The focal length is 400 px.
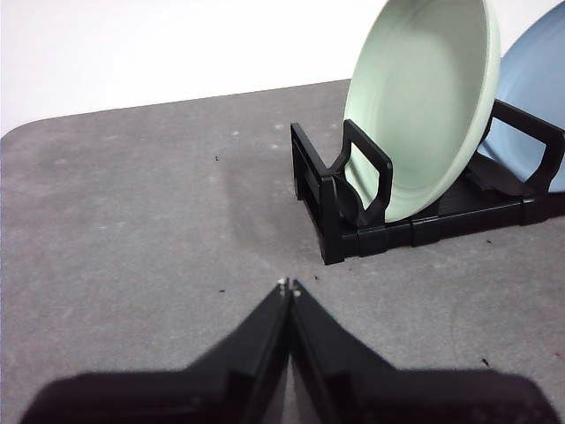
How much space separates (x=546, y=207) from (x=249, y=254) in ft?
0.831

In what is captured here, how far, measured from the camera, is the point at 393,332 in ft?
0.855

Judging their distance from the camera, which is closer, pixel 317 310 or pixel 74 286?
pixel 317 310

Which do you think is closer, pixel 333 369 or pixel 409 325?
pixel 333 369

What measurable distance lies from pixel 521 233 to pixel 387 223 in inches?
4.47

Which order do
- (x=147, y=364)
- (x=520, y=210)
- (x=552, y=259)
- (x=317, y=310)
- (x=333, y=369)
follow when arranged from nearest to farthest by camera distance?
1. (x=333, y=369)
2. (x=317, y=310)
3. (x=147, y=364)
4. (x=552, y=259)
5. (x=520, y=210)

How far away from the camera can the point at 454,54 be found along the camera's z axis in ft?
0.968

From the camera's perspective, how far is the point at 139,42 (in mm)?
667

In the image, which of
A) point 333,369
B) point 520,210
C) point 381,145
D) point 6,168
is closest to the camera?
point 333,369

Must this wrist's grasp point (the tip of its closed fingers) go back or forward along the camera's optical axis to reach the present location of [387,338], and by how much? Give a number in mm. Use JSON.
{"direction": "forward", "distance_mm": 124}

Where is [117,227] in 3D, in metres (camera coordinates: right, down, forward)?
(-0.166, 0.014, 0.391)

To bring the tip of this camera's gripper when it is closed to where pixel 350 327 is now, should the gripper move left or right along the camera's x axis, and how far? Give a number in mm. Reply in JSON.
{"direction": "right", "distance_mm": 41}

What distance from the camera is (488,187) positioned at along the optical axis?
0.373m

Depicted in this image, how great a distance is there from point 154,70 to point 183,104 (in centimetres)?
7.3

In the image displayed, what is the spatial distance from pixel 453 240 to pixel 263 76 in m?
0.513

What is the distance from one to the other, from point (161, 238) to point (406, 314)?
0.733 feet

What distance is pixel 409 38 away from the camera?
0.348m

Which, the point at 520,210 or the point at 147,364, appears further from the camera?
the point at 520,210

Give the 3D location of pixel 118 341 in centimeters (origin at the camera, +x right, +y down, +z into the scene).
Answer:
(-11.5, 8.7, 27.3)

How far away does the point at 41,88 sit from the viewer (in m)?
0.678

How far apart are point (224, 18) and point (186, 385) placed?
0.712 meters

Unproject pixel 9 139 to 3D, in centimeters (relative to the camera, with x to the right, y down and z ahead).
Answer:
(-43.8, -11.5, 63.0)

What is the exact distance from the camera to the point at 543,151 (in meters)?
0.375

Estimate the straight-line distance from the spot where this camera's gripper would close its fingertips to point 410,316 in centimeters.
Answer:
16.5

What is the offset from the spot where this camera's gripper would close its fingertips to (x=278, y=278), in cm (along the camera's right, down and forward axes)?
(-0.8, 2.5, 18.0)

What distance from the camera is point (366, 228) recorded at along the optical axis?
323mm

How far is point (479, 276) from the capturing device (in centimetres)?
29.7
